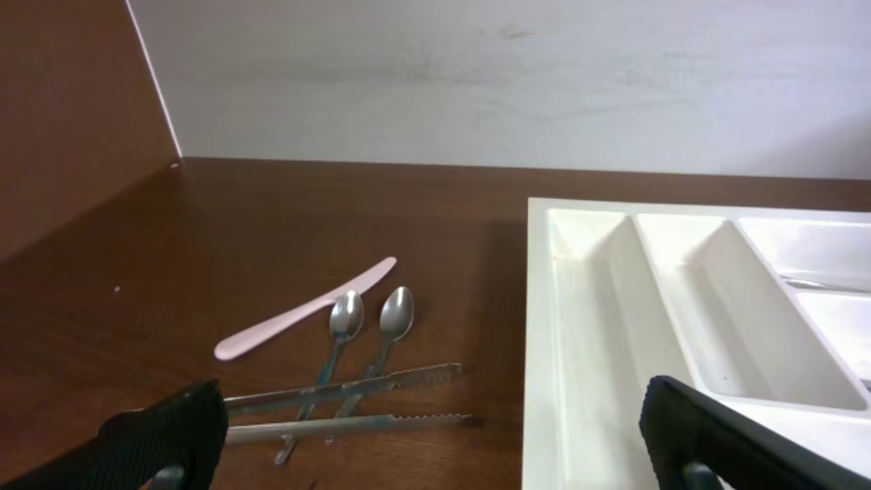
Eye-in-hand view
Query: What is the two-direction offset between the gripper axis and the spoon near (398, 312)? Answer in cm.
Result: Left 3.1 centimeters; down 12.9 centimeters.
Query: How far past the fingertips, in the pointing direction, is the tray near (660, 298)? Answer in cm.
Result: 18.7 centimeters.
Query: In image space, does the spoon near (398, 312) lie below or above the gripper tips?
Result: Above.
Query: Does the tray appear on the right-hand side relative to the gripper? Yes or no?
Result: Yes.
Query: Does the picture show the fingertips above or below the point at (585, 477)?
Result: Above.
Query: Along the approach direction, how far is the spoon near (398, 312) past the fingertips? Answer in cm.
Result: 22.1 centimeters.
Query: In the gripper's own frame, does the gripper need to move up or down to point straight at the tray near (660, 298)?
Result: Down.
